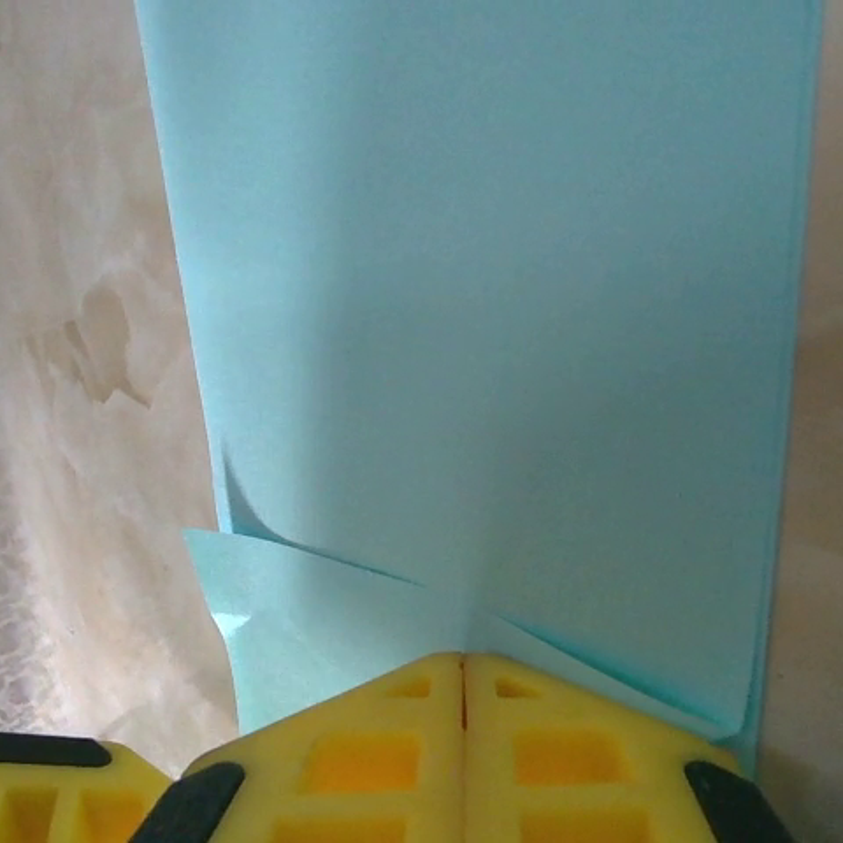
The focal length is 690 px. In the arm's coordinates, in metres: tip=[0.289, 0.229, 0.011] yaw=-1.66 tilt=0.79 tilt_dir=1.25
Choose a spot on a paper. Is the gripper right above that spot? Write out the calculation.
Paper: pixel (489, 237)
Spot straight below the gripper: (469, 684)
Error right in the picture ≈ 0.004 m
Error up in the picture ≈ 0.059 m
Picture right, in the arm's axes = (cos(yaw), sin(yaw)) = (cos(-1.66), sin(-1.66)) = (-0.089, -0.996)
Picture up, in the arm's axes = (-sin(yaw), cos(yaw)) = (0.996, -0.089)
Move = error right * picture right + error up * picture up = 0.004 * (-0.089, -0.996) + 0.059 * (0.996, -0.089) = (0.058, -0.009) m
New position = tip + move = (0.289, 0.229) + (0.058, -0.009) = (0.347, 0.220) m
Length of the move = sqrt(0.058^2 + (-0.009)^2) = 0.059 m
Lined up (within 0.02 m)? 0.059 >= 0.02, so no
